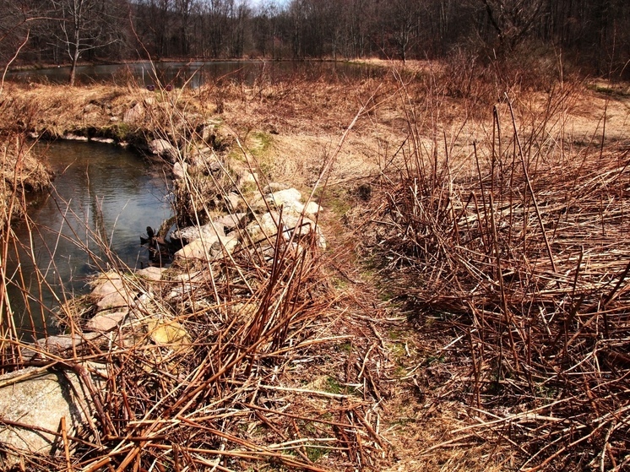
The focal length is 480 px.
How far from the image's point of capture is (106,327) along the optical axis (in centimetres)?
327

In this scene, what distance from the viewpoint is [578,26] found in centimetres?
2398

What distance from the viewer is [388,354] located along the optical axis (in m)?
2.71

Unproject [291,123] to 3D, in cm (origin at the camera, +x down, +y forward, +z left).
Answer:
(-222, 942, 46)

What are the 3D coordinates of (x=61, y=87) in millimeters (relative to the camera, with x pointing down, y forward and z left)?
(-4786, 15367, 8171)

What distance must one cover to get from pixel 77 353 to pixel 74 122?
41.8 ft

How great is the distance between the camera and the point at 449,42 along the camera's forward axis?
25547 mm

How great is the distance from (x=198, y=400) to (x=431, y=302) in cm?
157

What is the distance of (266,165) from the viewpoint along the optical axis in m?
6.97

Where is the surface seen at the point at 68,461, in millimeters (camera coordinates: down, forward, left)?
(768, 1626, 839)

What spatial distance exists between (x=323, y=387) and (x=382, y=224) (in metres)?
2.19

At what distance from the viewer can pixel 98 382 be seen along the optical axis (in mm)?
2012

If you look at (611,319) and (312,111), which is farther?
(312,111)

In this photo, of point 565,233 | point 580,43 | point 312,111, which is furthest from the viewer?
point 580,43

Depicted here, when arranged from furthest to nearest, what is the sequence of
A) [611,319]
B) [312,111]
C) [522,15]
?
[522,15]
[312,111]
[611,319]

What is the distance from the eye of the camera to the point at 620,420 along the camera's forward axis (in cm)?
191

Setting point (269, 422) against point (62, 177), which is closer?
point (269, 422)

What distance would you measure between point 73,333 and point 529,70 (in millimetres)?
11724

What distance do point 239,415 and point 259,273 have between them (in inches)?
37.3

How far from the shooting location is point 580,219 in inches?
137

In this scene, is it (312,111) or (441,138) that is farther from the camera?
(312,111)

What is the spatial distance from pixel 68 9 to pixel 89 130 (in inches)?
405

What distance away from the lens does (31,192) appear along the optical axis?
8.30 m
